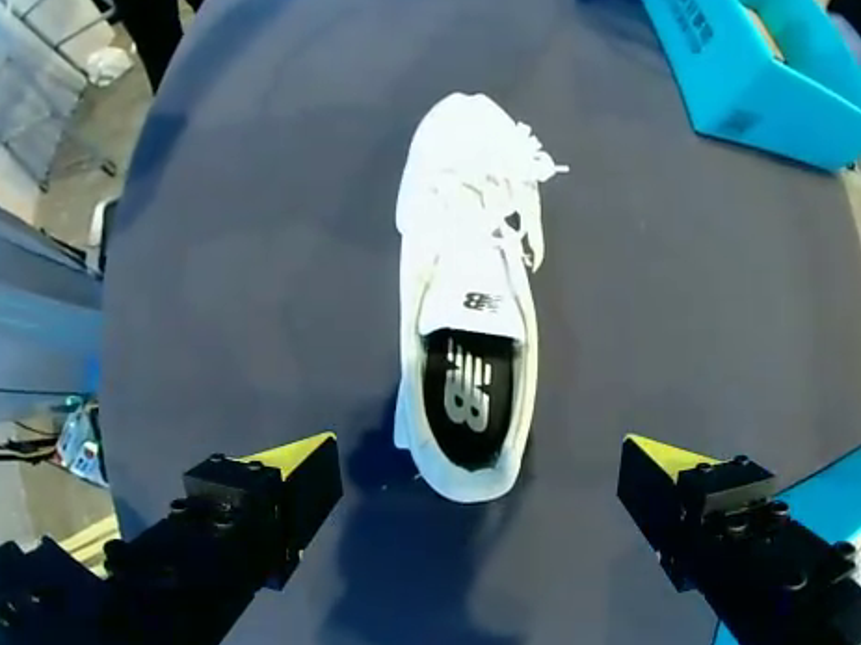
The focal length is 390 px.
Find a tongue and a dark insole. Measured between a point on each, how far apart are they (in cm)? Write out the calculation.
Tongue: pixel (469, 296), depth ≈ 19.4 cm
Dark insole: pixel (469, 367), depth ≈ 19.8 cm
Gap in the image plane ≈ 3.6 cm
Depth gap = 19.8 - 19.4 = 0.4 cm
Total distance = √(gap in the image plane² + depth gap²) = √(3.6² + 0.4²) = 3.6 cm
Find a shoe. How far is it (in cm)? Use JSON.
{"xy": [469, 212], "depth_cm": 22.1}
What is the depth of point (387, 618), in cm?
24.5
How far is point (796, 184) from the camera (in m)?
0.37
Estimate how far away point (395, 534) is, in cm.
26.2
